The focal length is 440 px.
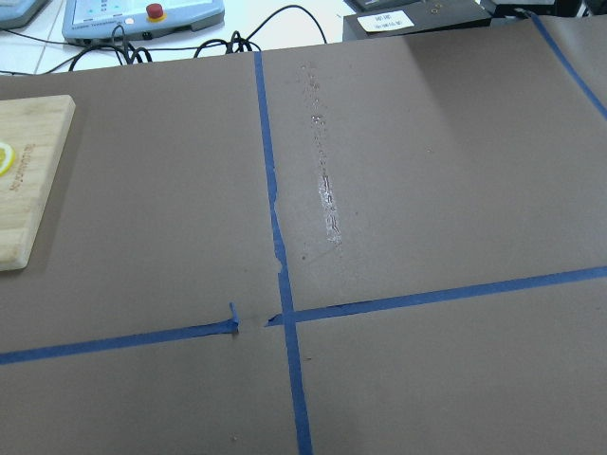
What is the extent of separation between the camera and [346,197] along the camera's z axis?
0.452m

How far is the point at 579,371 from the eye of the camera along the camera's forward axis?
34.2cm

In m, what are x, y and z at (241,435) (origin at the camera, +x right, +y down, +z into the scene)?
(-0.046, 0.154, 0.321)

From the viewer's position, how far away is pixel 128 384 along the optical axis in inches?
13.58

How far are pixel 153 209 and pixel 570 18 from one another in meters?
0.639

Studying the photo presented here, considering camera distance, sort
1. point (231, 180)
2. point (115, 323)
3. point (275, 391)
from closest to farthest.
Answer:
point (275, 391) < point (115, 323) < point (231, 180)

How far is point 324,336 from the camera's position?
1.194 ft

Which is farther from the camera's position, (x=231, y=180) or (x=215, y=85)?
(x=215, y=85)

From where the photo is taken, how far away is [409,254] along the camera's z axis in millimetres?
409

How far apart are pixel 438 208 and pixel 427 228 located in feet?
0.098

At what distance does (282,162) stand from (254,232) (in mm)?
97

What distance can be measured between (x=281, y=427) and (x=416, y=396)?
10.5 cm

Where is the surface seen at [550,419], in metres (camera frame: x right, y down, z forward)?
(0.181, 0.143, 0.322)

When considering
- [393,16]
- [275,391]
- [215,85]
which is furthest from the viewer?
[393,16]

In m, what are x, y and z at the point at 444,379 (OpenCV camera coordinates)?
(0.108, 0.119, 0.341)

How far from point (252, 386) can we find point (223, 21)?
72.6 centimetres

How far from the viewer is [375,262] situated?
1.328ft

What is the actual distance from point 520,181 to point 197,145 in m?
0.353

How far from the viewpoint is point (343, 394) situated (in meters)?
0.336

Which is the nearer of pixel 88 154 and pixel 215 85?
pixel 88 154

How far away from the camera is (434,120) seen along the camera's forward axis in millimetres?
516

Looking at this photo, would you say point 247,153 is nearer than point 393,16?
Yes

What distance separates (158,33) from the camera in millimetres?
795
